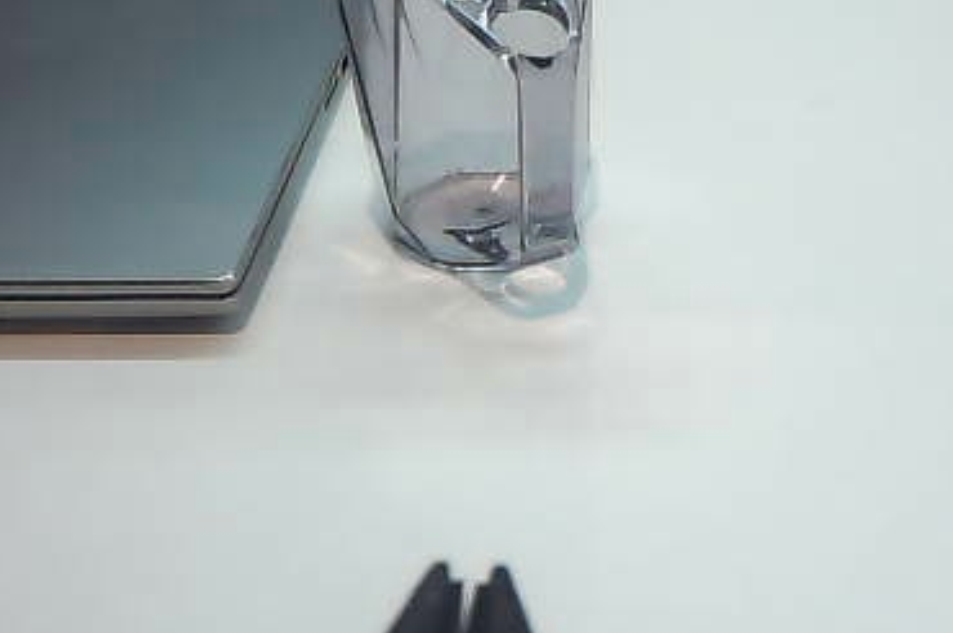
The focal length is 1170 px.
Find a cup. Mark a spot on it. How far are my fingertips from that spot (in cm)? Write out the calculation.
Where the fingertips would meet: at (472, 614), depth ≈ 9.6 cm
Cup: at (467, 83), depth ≈ 32.9 cm
Forward = object depth − fingertip depth = 32.9 − 9.6 = 23.3 cm
Right of the fingertips ≈ -2.3 cm
Down from the fingertips ≈ -5.8 cm
Total distance = √(forward² + right² + down²) = √(23.3² + (-2.3)² + (-5.8)²) = 24.1 cm
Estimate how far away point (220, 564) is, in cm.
28.1
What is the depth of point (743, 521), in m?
0.290
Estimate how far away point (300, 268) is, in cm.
38.1
